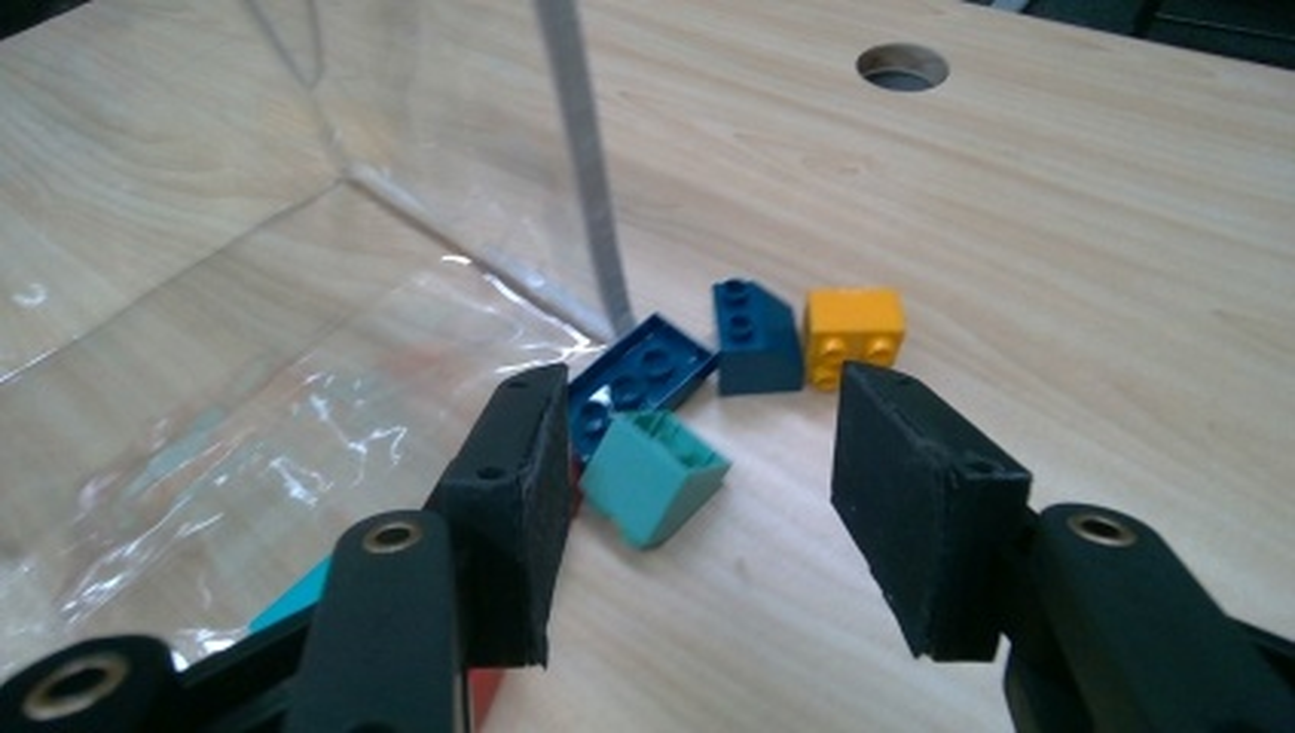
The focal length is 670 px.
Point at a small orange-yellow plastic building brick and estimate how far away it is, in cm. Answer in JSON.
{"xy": [850, 316], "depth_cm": 22.5}
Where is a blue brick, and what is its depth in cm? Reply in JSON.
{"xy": [762, 358], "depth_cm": 23.0}
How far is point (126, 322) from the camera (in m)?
0.294
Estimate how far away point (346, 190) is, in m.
0.338
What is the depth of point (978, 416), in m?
0.235
